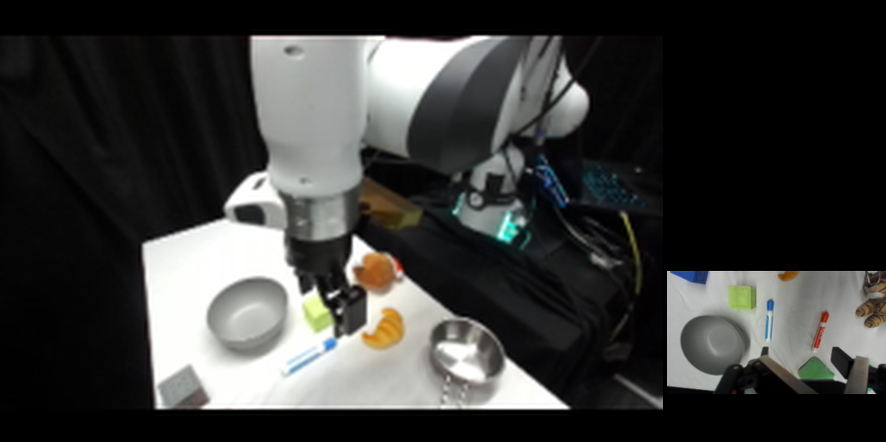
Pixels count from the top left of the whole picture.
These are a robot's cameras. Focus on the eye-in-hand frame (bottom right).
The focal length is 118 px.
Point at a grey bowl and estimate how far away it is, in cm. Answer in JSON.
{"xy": [712, 343], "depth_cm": 37.6}
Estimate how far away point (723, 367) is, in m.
0.366
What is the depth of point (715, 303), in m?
0.344
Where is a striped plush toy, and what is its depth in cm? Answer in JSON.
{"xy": [875, 301], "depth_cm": 29.4}
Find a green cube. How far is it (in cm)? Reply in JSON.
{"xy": [742, 297], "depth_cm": 28.7}
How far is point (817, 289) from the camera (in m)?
0.316
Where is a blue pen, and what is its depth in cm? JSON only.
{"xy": [769, 320], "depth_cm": 33.3}
